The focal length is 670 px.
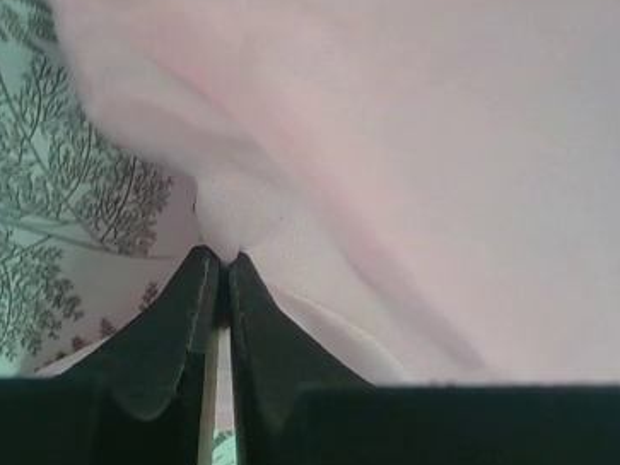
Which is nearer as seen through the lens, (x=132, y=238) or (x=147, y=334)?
(x=147, y=334)

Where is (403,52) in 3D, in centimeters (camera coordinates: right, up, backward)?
(2.7, 5.2, -19.6)

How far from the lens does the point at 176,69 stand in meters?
0.17

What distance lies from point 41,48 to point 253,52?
0.06 metres

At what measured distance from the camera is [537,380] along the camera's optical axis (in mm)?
303

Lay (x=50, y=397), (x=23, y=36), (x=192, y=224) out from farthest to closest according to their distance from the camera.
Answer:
(x=192, y=224)
(x=23, y=36)
(x=50, y=397)

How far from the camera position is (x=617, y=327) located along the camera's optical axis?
297 mm

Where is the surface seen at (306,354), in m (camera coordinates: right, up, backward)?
(-0.001, -0.016, -0.088)

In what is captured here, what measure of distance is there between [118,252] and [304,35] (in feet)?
0.29

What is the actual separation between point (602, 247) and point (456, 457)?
0.838ft

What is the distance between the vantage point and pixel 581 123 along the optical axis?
0.23 metres

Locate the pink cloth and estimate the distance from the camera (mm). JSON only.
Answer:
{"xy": [462, 108], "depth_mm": 214}

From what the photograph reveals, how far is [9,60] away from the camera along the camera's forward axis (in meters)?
0.16

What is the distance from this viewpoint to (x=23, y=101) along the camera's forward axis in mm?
169

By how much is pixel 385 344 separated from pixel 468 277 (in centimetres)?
4.0

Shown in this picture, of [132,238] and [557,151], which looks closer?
[132,238]

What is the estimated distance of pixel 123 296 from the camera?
0.708 ft

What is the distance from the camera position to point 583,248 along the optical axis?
264 mm
